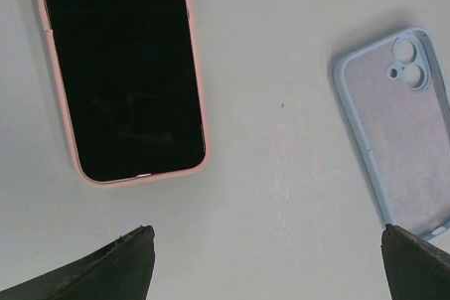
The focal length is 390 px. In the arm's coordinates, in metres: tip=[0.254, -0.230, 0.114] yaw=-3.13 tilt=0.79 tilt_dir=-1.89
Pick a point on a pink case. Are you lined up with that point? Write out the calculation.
Pink case: at (45, 14)
Going straight down, the gripper lands at: (218, 196)
Offset right in the image ≈ -0.089 m
Offset up in the image ≈ 0.099 m
Image right, in the arm's axes = (cos(yaw), sin(yaw)) = (cos(-3.13), sin(-3.13)) = (-1.000, -0.012)
Image up, in the arm's axes = (-sin(yaw), cos(yaw)) = (0.012, -1.000)
Move = offset right · image right + offset up · image up = -0.089 · (-1.000, -0.012) + 0.099 · (0.012, -1.000) = (0.090, -0.098) m
New position = tip + move = (0.254, -0.230) + (0.090, -0.098) = (0.344, -0.328) m
Length of the move = √(0.090² + (-0.098)²) = 0.133 m
Lined up (within 0.02 m)? 0.133 ≥ 0.02, so no
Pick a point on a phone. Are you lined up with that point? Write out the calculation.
Phone: at (115, 8)
Going straight down, the gripper lands at: (218, 196)
Offset right in the image ≈ -0.055 m
Offset up in the image ≈ 0.105 m
Image right, in the arm's axes = (cos(yaw), sin(yaw)) = (cos(-3.13), sin(-3.13)) = (-1.000, -0.012)
Image up, in the arm's axes = (-sin(yaw), cos(yaw)) = (0.012, -1.000)
Move = offset right · image right + offset up · image up = -0.055 · (-1.000, -0.012) + 0.105 · (0.012, -1.000) = (0.056, -0.104) m
New position = tip + move = (0.254, -0.230) + (0.056, -0.104) = (0.310, -0.334) m
Length of the move = √(0.056² + (-0.104)²) = 0.118 m
Lined up (within 0.02 m)? 0.118 ≥ 0.02, so no
